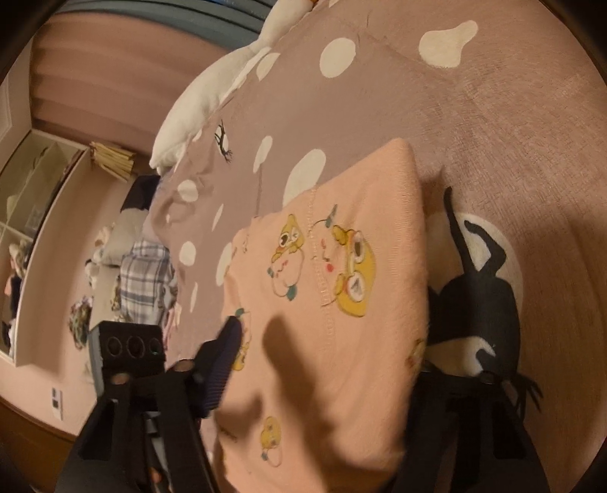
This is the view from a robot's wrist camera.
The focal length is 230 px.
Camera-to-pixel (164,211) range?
630 mm
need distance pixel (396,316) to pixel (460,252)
41 mm
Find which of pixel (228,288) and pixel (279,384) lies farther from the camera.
Pixel (228,288)
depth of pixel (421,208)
66 mm
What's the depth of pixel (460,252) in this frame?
75 mm
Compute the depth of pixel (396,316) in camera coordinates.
62 mm
